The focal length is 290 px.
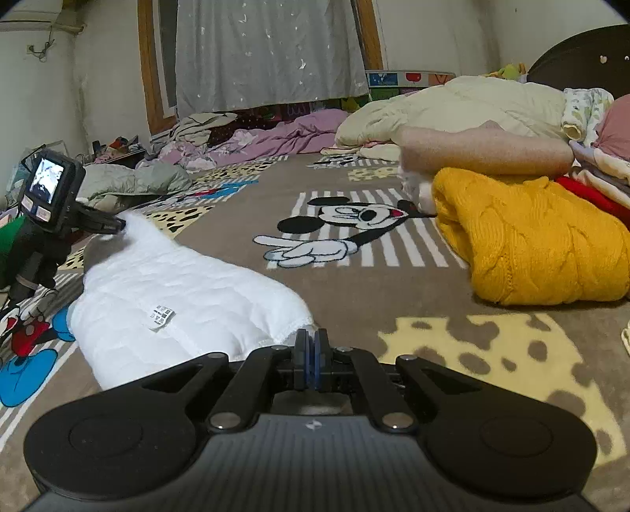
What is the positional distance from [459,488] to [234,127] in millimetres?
1620

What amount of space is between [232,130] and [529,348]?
4.960 ft

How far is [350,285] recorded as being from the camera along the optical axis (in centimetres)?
24.6

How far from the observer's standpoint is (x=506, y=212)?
0.610ft

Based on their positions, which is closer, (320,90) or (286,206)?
(286,206)

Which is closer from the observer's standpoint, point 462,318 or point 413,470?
point 413,470

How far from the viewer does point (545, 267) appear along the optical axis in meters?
0.154

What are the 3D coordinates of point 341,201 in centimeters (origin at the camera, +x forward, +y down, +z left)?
(45.6, -10.2, -4.8)

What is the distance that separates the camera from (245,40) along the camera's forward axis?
1.269 metres

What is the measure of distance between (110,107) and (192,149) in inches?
44.62

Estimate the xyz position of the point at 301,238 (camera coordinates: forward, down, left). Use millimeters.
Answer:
(351, -34, 12)

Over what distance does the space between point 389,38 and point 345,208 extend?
150.4cm

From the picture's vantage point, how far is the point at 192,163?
47.95 inches

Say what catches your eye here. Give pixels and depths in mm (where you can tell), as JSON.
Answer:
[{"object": "white quilted garment", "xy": [177, 295]}, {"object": "folded yellow knit sweater", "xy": [532, 244], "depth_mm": 161}, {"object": "cartoon-print rug", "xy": [347, 189], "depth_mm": 525}]

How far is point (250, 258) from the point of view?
31.9 cm

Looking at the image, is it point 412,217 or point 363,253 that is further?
point 412,217

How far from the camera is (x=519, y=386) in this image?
4.83 inches

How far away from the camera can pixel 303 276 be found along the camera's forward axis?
269 millimetres
